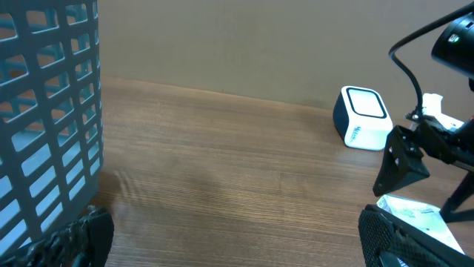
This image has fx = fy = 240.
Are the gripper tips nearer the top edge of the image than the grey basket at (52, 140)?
No.
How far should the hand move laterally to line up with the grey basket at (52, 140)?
It's 14.6cm to the left.
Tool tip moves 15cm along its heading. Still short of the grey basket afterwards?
no
